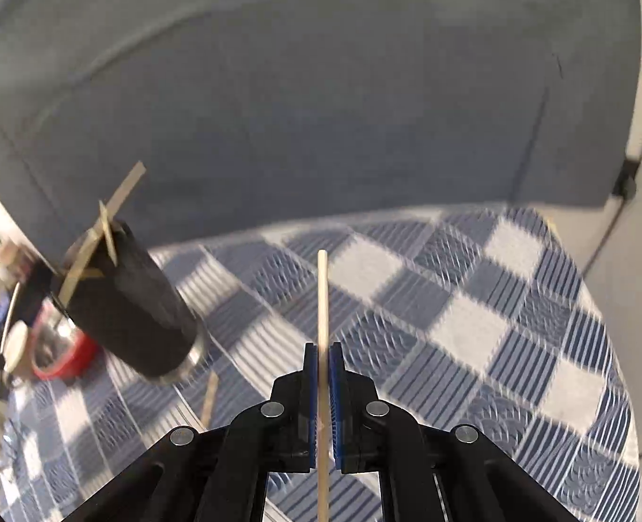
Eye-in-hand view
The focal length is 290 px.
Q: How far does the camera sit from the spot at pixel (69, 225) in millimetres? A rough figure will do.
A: Looks like 382 millimetres.
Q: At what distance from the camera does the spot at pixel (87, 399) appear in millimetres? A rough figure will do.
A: Its depth is about 274 millimetres.
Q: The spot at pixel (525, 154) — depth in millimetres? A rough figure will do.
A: 307 millimetres.
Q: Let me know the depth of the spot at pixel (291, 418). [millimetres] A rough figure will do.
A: Somewhere near 75 millimetres.
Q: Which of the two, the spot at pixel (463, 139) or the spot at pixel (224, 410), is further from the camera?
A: The spot at pixel (463, 139) is further away.
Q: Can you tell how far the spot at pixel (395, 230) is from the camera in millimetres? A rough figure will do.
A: Its depth is about 379 millimetres.
